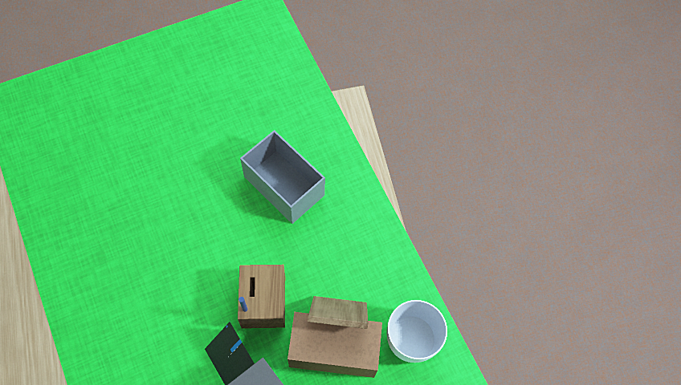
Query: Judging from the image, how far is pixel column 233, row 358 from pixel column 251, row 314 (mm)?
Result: 54 mm.
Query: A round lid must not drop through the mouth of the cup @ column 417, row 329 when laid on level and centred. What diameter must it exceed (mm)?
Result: 63 mm.
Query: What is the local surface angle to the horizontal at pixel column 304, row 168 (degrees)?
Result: 90 degrees.
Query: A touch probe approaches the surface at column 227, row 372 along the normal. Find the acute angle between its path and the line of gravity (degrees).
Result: 51 degrees.
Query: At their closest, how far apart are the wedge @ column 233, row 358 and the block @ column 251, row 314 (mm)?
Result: 9 mm.
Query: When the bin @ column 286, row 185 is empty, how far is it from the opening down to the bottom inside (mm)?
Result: 52 mm.
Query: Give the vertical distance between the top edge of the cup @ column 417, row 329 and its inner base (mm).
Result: 49 mm.
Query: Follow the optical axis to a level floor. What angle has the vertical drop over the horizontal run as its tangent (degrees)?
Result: 66 degrees.
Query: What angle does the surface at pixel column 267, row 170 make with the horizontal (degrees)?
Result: 0 degrees.
